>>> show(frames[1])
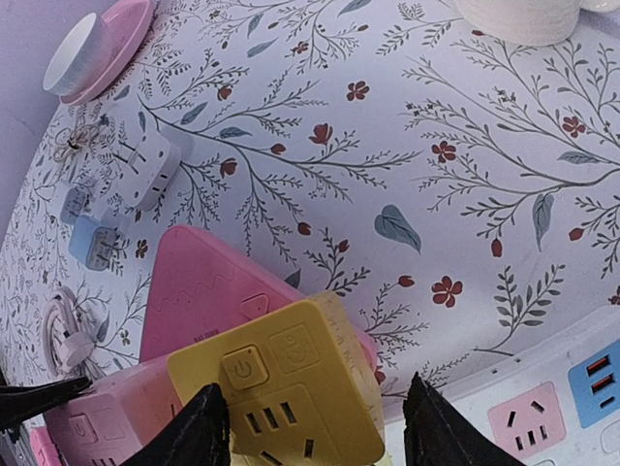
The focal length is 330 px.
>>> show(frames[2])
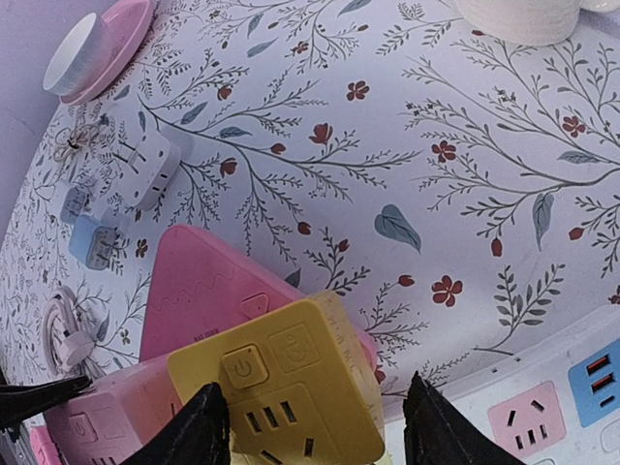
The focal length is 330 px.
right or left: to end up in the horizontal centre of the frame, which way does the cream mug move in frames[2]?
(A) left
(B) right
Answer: A
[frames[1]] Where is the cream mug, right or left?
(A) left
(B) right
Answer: B
